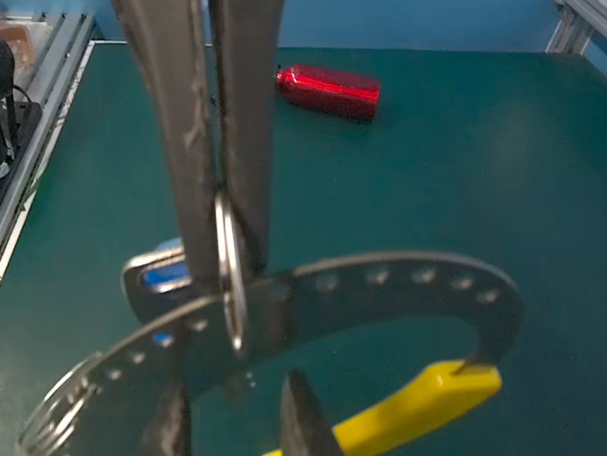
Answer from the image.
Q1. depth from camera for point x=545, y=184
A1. 57.3 cm

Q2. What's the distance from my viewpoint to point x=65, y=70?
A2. 58.3 cm

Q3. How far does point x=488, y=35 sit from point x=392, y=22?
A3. 15.5 cm

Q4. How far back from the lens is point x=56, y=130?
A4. 51.0 cm

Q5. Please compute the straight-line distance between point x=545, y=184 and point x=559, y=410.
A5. 24.4 cm

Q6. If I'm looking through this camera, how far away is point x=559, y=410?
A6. 41.0 cm

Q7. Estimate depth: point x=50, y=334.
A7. 36.9 cm

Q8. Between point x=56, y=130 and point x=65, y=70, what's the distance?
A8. 12.2 cm

